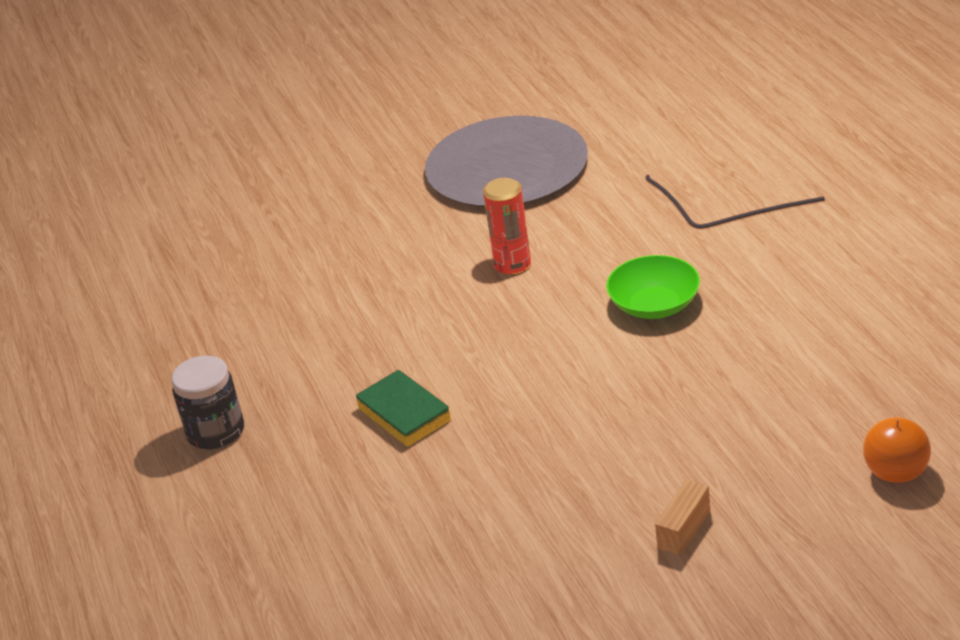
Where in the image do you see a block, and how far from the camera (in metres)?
[682,517], 1.964 metres

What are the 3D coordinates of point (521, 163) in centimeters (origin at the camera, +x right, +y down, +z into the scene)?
(6.4, -24.0, 265.5)

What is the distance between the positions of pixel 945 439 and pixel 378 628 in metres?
0.710

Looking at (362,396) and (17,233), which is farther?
(17,233)

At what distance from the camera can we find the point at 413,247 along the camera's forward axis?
8.274 feet

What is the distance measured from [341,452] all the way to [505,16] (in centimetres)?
113.0

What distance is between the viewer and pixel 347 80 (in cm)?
293.6

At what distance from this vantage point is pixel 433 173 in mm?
2644

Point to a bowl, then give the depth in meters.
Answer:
(653,286), 2.369 meters

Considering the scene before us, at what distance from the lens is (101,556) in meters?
2.091

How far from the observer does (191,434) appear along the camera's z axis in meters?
2.208

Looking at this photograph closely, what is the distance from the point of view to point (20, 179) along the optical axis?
281.5cm

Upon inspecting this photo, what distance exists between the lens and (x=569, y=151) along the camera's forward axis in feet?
8.697

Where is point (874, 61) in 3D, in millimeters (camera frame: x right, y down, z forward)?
(630, -413, 2768)

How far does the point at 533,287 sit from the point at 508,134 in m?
0.397

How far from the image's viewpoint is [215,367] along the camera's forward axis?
2.191 m

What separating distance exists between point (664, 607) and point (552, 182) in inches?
33.84

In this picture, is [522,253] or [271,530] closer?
[271,530]

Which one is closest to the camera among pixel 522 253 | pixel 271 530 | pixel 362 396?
pixel 271 530
